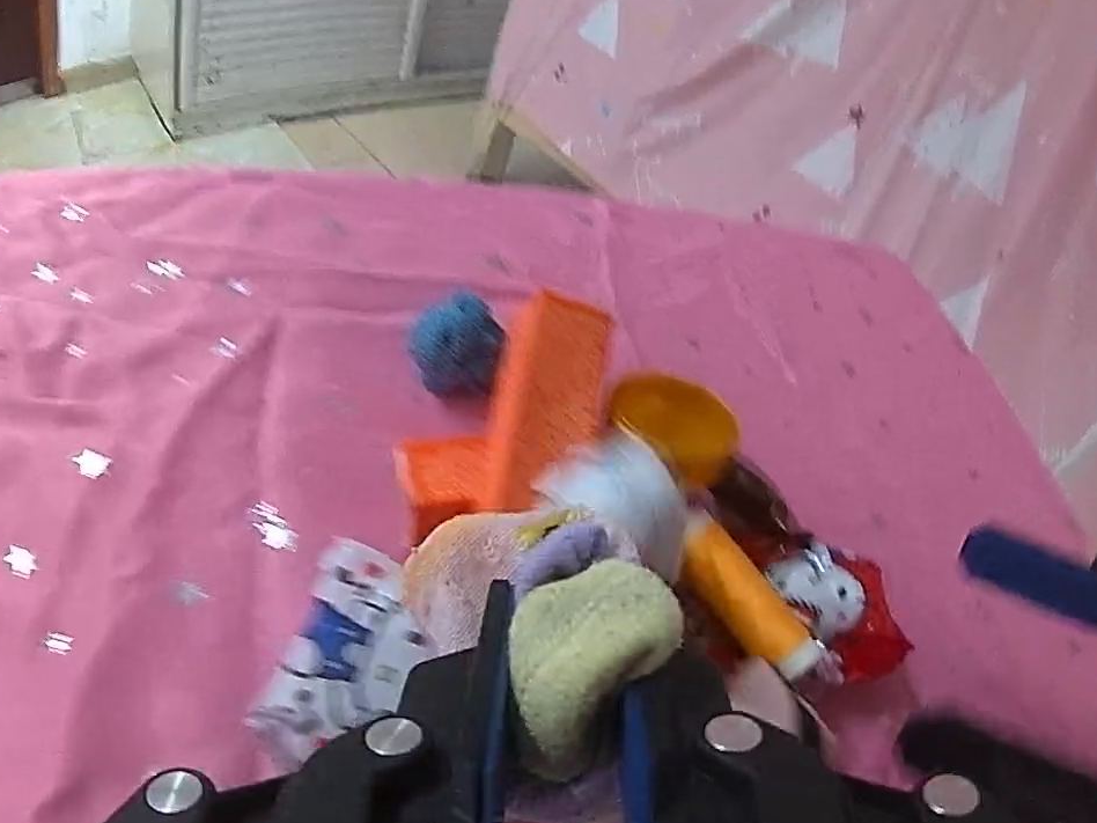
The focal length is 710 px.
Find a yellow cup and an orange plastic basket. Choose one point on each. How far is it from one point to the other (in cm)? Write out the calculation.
Yellow cup: at (675, 425), depth ~ 21.6 cm
Orange plastic basket: at (524, 413), depth ~ 18.3 cm
Gap across the image ~ 4.4 cm
Depth gap = 21.6 - 18.3 = 3.3 cm
Straight-line distance = sqrt(gap across the image**2 + depth gap**2) = sqrt(4.4**2 + 3.3**2) = 5.5 cm
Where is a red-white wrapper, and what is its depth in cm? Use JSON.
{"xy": [848, 610], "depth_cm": 19.6}
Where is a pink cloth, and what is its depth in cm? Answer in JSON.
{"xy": [15, 471], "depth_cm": 17.9}
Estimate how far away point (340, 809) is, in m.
0.065
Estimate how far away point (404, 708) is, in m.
0.084
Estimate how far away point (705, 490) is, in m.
0.211
